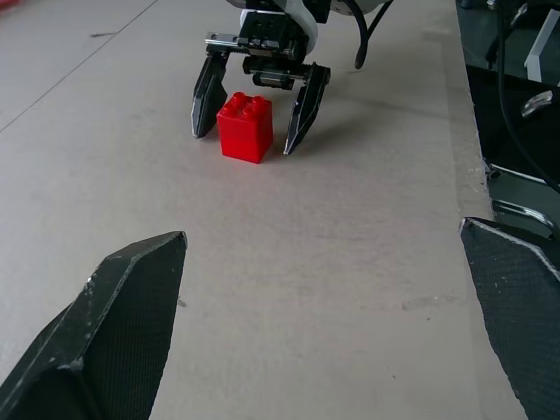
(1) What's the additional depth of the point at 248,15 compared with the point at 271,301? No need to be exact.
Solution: Looks like 8 cm.
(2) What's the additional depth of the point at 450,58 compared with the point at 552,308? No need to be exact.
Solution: Looks like 34 cm.
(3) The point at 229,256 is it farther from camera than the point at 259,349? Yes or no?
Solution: Yes.
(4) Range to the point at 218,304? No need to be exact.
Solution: 22 cm.
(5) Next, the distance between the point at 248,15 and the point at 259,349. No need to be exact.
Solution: Approximately 24 cm.
